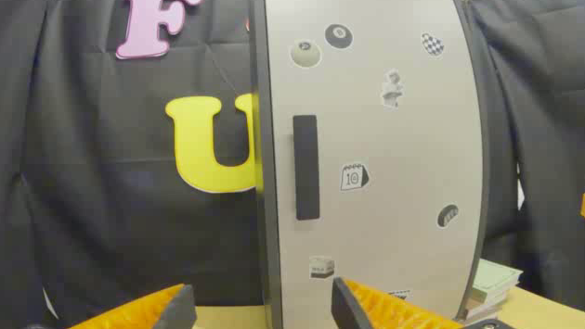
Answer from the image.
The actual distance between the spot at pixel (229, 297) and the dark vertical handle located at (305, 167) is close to 68.0 centimeters.
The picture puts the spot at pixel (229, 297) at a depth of 83.7 centimeters.
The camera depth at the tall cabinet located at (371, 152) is 42.5 centimeters.
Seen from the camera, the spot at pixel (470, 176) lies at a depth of 46.0 centimeters.
